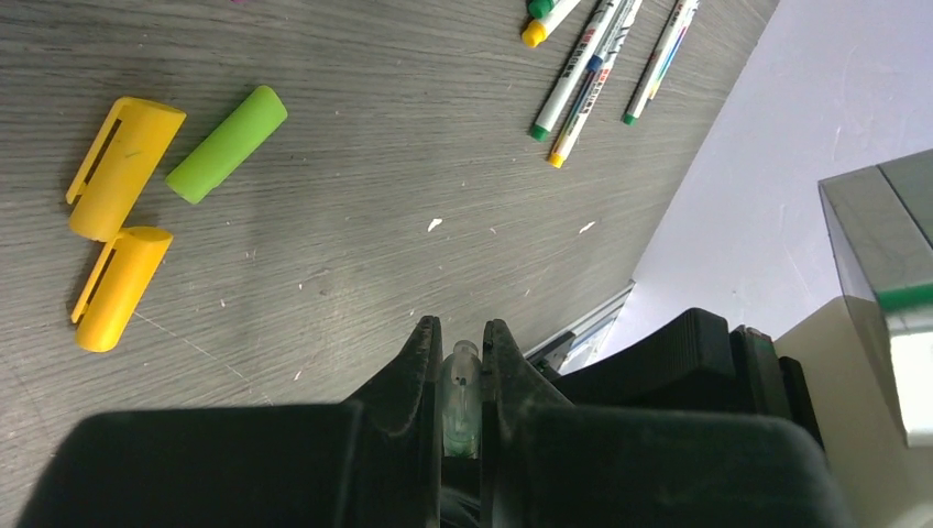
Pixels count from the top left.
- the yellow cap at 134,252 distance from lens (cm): 13.8
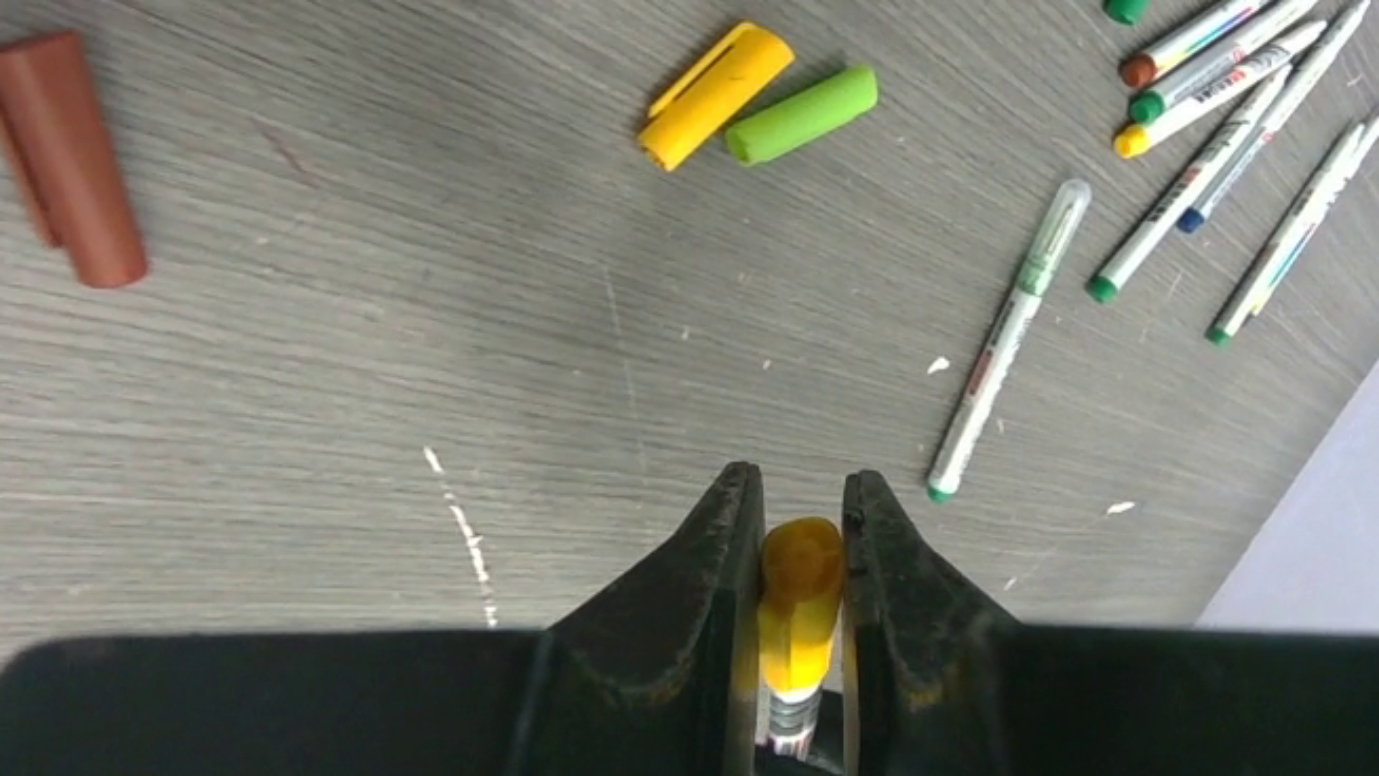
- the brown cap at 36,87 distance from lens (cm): 13.8
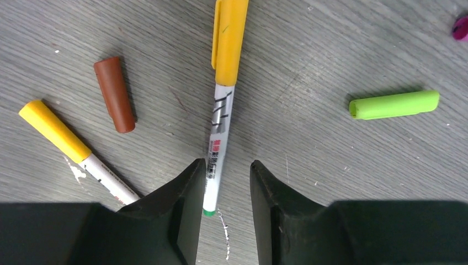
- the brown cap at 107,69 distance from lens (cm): 11.7
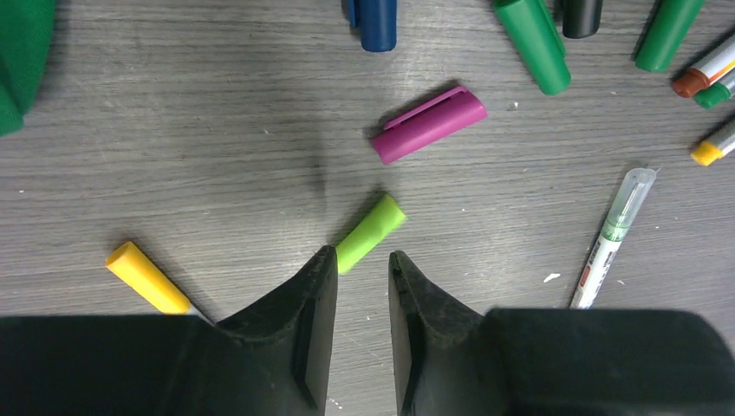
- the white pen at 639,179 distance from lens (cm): 18.2
